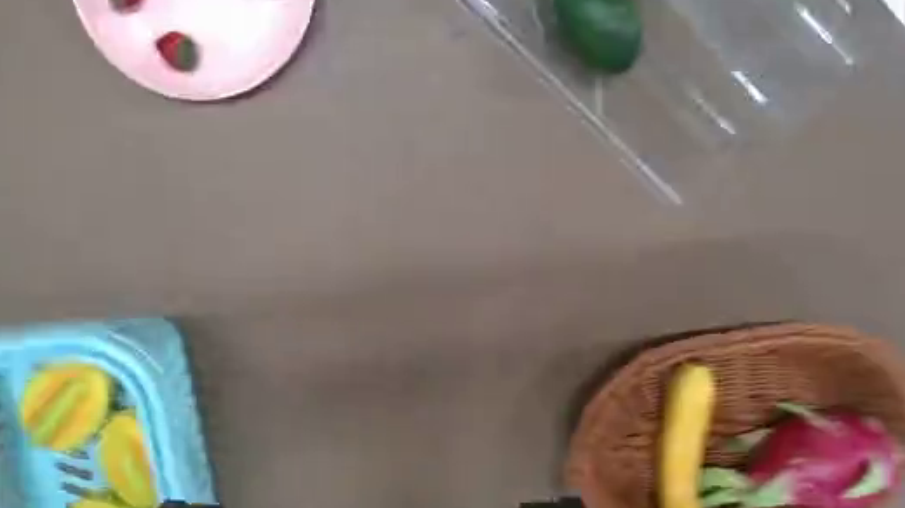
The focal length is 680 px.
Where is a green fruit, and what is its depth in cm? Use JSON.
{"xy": [594, 11], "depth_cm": 51.4}
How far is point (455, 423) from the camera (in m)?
0.681
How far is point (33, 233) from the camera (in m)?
0.606
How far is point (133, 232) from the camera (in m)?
0.611
